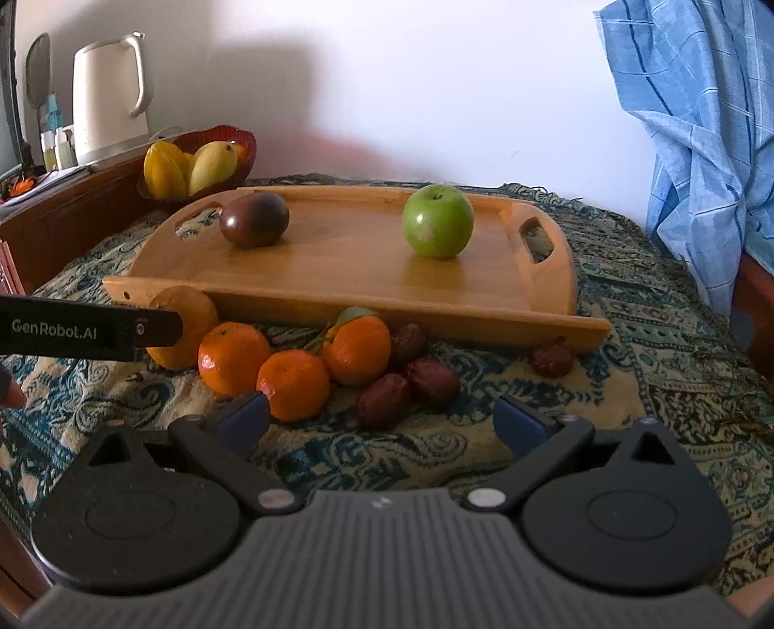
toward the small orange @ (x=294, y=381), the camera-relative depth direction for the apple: closer
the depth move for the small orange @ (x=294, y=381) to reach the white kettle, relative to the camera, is farther
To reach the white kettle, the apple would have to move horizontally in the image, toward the left.
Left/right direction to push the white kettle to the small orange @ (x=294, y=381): right.
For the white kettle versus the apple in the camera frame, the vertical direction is up.
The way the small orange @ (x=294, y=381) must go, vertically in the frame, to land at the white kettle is up.
